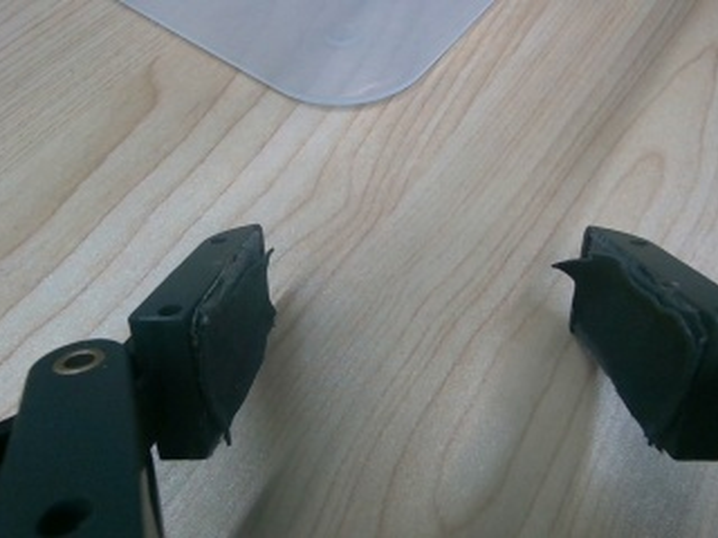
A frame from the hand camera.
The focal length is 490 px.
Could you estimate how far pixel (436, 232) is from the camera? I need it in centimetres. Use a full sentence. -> Seen from the camera, pixel (436, 232) lies at a depth of 11.4 cm.
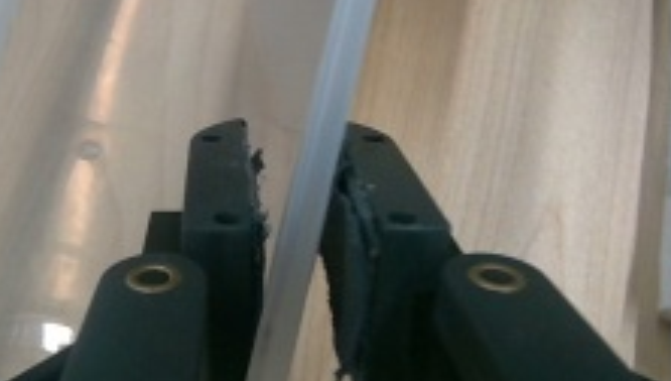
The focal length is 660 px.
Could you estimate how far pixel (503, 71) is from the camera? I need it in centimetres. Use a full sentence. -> Seen from the camera, pixel (503, 71) lies at a depth of 19.1 cm.
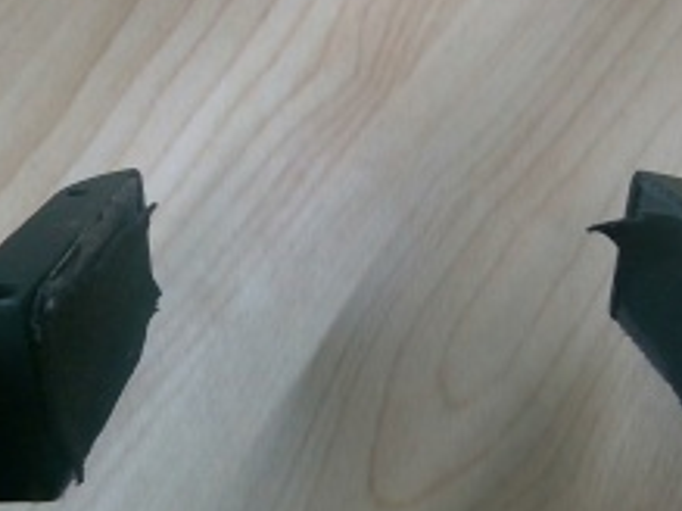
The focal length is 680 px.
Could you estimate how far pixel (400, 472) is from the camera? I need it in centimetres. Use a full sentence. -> Seen from the camera, pixel (400, 472) lies at a depth of 12.3 cm.
